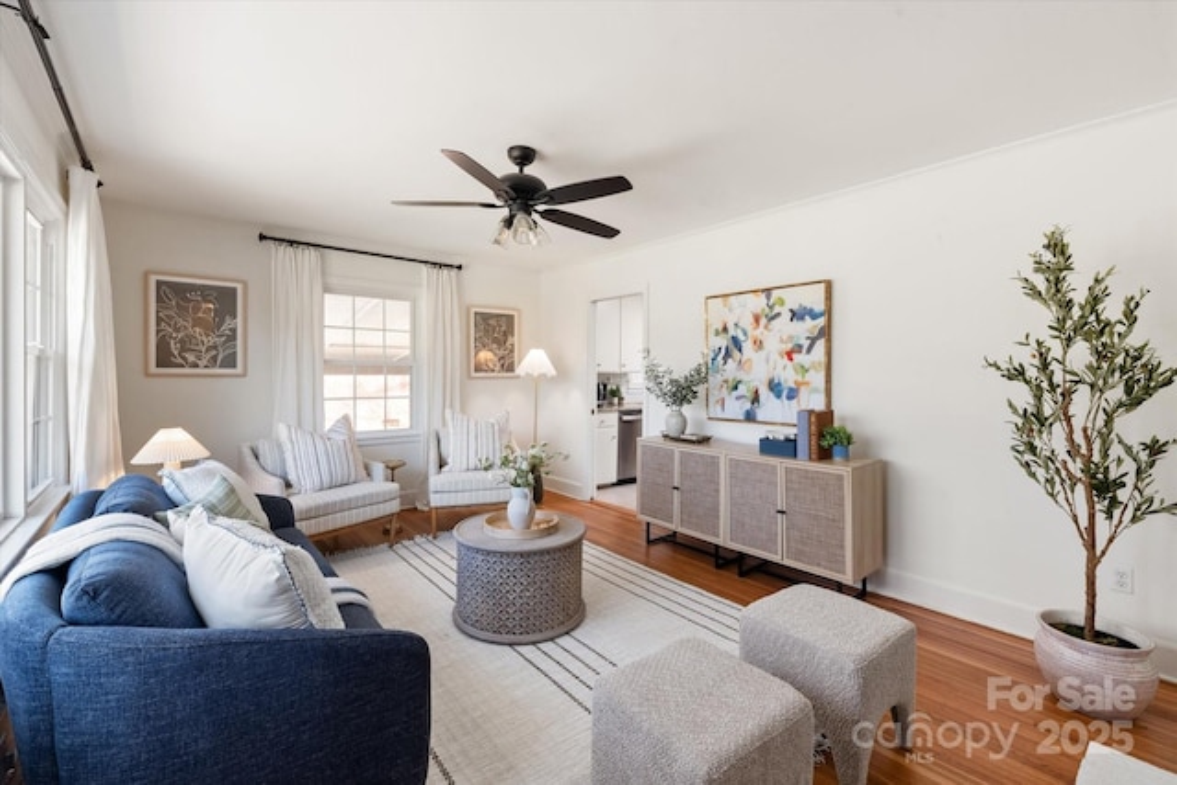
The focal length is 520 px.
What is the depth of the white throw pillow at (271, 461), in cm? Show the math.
Edges: (262, 439), (282, 479)
True size ~ 34.2 cm
Size in the image = sqrt((282 - 262)**2 + (479 - 439)**2) = 45 px
Distance = focal length * true size / size in the image = 520 * 34.2 / 45 = 395.2 cm
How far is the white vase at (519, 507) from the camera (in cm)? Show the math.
Edges: (523, 487), (519, 532)
True size ~ 24.2 cm
Size in the image = sqrt((523 - 519)**2 + (532 - 487)**2) = 45 px
Distance = focal length * true size / size in the image = 520 * 24.2 / 45 = 279.6 cm
